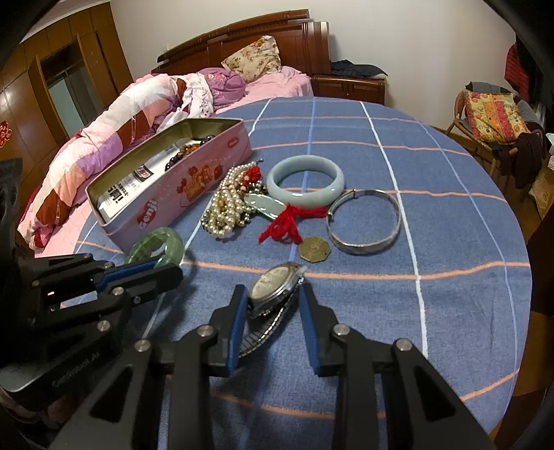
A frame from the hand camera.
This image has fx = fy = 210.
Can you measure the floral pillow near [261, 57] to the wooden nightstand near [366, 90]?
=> Roughly 0.799 m in a straight line.
